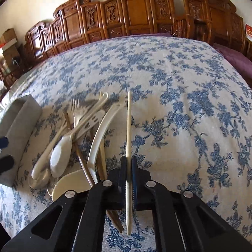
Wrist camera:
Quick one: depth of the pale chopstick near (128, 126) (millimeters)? ~144 mm
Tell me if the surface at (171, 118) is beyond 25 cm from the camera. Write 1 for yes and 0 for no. 0
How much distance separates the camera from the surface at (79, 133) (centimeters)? ~15.7 cm
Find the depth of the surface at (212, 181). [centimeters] ~10.0 cm
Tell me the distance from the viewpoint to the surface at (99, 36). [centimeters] ~96.4 cm
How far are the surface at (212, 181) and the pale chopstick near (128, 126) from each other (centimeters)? ~12.3 cm
